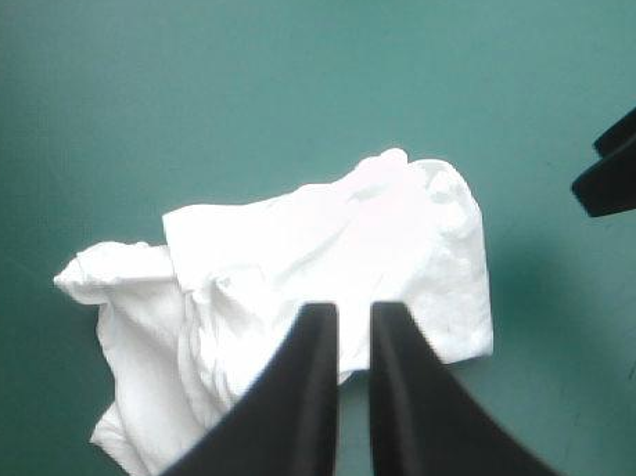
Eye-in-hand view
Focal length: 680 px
Along the camera's viewing axis, the spot at pixel (212, 125) is 52.6 cm out.
In this photo, of the spot at pixel (459, 173) and the spot at pixel (347, 475), the one closer to the camera is the spot at pixel (347, 475).
In terms of distance to the camera, between the spot at pixel (108, 121) and the spot at pixel (114, 458) the larger belongs to the spot at pixel (108, 121).
From the viewpoint of this photo, the spot at pixel (524, 442) is 45.2 cm away.
The spot at pixel (460, 211) is at a depth of 48.2 cm.
